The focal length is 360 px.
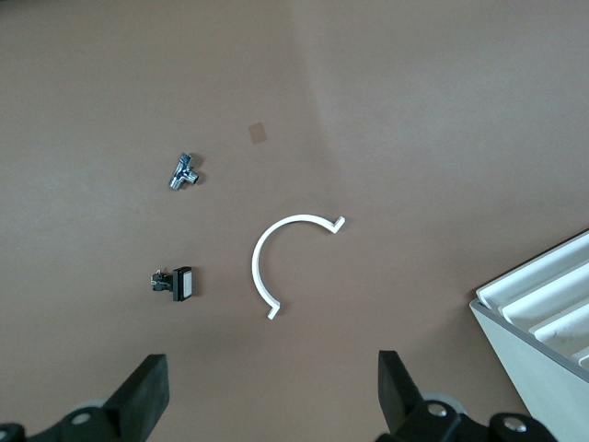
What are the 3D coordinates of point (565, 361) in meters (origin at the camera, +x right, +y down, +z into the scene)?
(0.279, 0.142, 0.368)

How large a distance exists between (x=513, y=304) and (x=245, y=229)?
0.407 metres

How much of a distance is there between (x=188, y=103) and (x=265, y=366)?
0.445 m

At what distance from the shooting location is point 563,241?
0.568m

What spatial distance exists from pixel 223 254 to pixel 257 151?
0.571 feet

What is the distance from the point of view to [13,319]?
593 mm

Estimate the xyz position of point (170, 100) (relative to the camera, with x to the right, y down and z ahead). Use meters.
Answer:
(-0.200, -0.196, 0.560)

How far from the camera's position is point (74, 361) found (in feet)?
1.956

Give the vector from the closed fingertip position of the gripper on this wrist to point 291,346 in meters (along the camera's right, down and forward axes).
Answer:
(0.000, 0.139, 0.424)

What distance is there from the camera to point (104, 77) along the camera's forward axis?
1.833 feet

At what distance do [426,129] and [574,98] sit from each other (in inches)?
9.15

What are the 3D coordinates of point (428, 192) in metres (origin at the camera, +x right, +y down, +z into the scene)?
(0.208, -0.051, 0.564)

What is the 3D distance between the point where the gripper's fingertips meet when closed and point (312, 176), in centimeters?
42.6

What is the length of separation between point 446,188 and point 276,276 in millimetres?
306

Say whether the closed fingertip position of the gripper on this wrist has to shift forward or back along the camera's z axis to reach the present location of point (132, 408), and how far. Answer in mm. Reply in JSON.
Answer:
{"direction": "back", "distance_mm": 46}

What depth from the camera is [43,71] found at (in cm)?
55.9

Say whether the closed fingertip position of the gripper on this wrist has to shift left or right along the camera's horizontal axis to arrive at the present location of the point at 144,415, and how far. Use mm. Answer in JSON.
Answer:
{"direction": "left", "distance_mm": 45}

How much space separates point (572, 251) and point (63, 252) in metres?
0.817

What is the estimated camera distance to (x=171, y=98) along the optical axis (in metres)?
0.559

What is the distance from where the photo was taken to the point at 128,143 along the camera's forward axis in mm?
566

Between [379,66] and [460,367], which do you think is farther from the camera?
[460,367]

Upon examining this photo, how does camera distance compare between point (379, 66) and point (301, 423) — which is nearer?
point (379, 66)

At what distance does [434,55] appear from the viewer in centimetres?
54.7

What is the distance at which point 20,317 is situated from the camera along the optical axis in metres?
0.592
